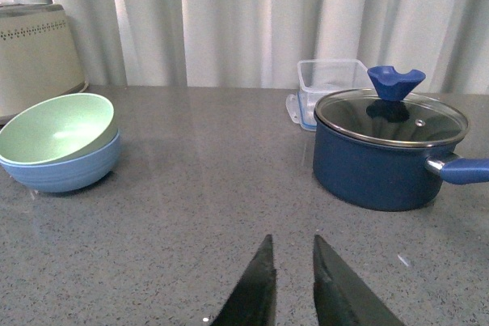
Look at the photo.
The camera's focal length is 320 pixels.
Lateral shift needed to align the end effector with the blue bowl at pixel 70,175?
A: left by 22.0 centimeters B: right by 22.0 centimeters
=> A
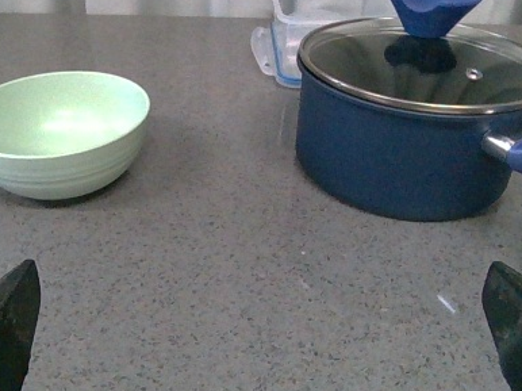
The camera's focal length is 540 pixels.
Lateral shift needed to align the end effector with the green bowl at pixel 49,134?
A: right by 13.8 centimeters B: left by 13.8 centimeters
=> B
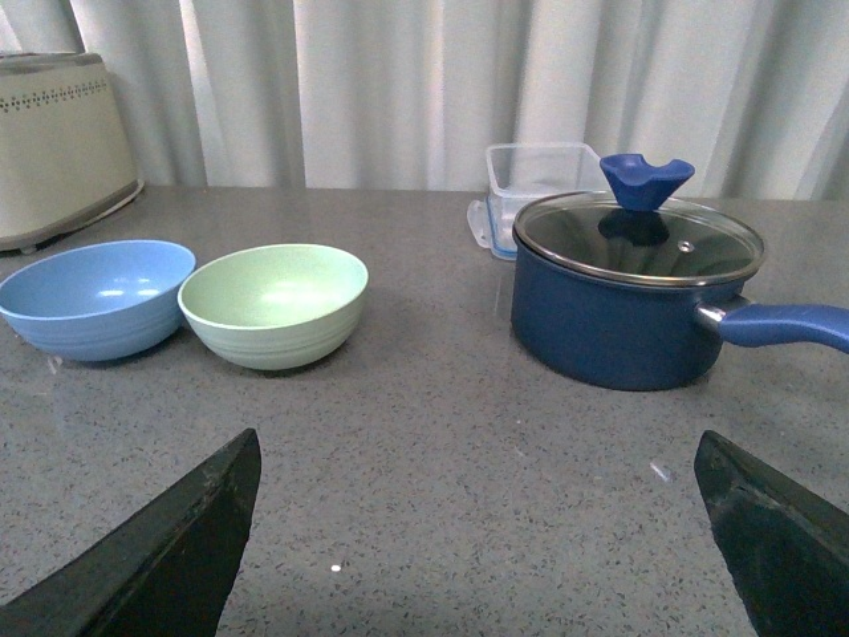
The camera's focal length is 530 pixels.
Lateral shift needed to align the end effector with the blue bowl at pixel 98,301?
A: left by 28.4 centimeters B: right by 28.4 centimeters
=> A
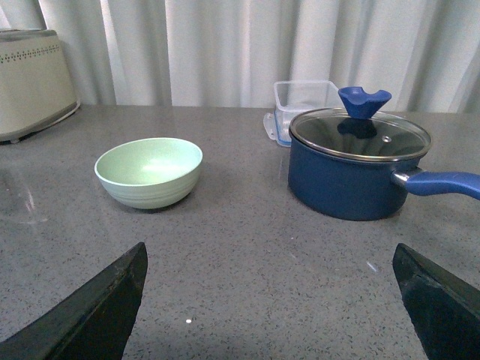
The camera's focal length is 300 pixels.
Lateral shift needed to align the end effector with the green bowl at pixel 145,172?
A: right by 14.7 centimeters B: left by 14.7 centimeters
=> B
